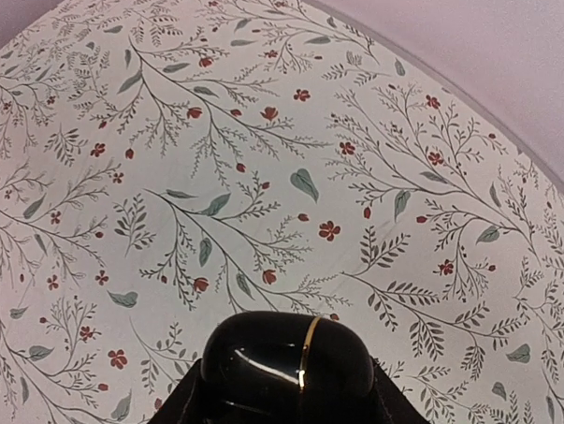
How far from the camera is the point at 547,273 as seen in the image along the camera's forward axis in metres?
0.241

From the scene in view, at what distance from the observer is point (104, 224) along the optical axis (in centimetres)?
25.1

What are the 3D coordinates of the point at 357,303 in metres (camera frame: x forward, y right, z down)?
(0.233, 0.058, 0.070)

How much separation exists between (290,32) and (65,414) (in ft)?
1.504

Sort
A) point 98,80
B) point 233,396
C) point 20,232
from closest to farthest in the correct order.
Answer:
point 233,396 → point 20,232 → point 98,80

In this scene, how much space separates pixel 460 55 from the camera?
0.298 metres

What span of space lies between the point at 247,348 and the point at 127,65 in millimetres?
367

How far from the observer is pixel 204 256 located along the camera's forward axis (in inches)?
9.60

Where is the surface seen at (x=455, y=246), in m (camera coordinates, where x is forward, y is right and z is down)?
(0.251, 0.152, 0.031)

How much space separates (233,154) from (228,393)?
0.755ft

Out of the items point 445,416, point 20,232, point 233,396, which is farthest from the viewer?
point 20,232

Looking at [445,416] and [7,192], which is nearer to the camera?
[445,416]

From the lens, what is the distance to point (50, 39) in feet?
1.159

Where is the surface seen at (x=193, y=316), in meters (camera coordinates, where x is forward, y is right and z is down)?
(0.227, -0.067, 0.079)

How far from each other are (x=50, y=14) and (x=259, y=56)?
428mm

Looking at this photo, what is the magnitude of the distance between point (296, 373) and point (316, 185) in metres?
0.211

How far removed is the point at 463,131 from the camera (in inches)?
11.69

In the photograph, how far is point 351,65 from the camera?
323 mm

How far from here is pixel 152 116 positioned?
11.51 inches

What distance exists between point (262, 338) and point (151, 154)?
0.248 meters

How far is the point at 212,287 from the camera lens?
23.5 centimetres

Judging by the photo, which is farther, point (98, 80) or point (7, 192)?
point (98, 80)

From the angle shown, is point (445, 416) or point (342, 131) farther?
point (342, 131)
